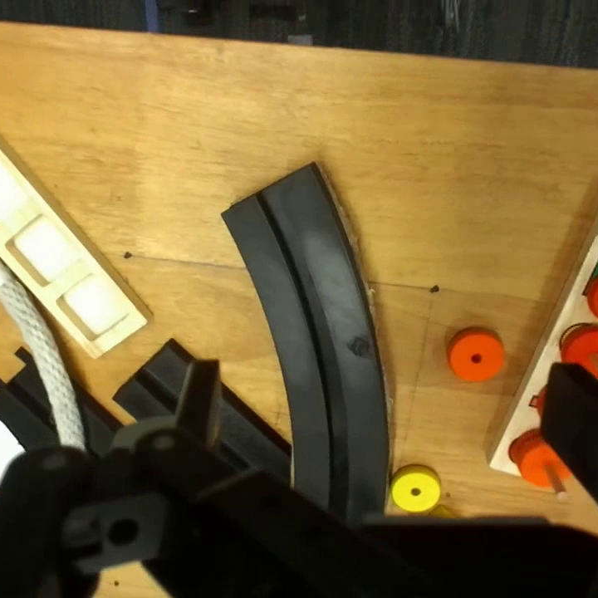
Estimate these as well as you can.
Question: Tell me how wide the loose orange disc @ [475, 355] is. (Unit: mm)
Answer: 38 mm

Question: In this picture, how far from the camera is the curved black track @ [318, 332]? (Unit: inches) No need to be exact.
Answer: 15 in

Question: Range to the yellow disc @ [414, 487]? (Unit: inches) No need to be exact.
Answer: 18 in

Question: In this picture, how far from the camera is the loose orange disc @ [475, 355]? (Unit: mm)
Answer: 423 mm

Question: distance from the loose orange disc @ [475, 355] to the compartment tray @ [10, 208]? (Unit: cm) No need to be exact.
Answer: 34 cm

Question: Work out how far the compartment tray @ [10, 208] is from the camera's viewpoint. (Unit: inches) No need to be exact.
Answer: 17 in

